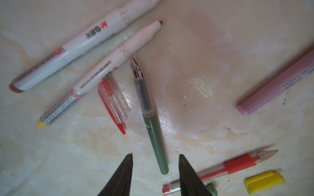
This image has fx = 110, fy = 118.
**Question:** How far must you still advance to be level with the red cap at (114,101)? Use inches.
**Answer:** 0.8 in.

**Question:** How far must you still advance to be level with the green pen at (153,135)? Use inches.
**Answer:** 0.5 in.

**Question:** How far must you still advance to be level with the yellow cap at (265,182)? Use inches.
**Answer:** 0.5 in.

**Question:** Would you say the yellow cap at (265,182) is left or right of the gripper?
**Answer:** Right.

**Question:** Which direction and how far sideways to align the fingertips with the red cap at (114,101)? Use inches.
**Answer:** 1.3 in to the left.

